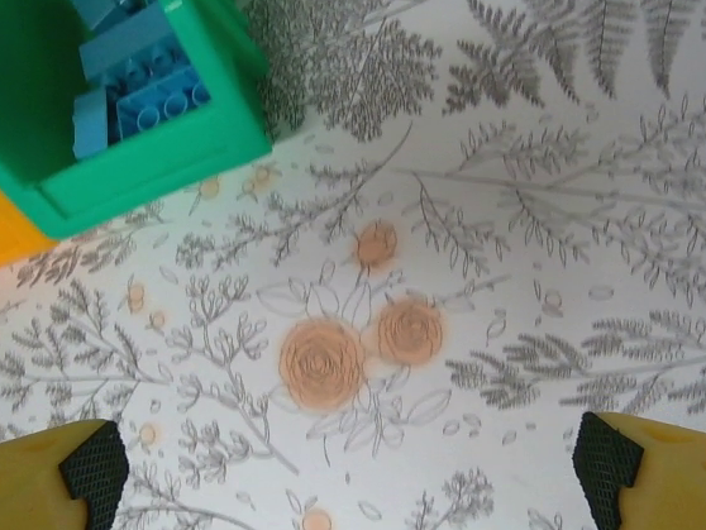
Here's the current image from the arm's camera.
Is the tool center point of the end effector to the right of the blue lego brick at pixel <91, 122>? Yes or no? -> yes
What displacement of the blue lego brick at pixel <91, 122>, in camera-frame left/right, up/down and forward/back, would make it coincide with the green container at pixel <13, 33>? (in cm) -> 4.3 left, 4.6 up, 0.7 forward
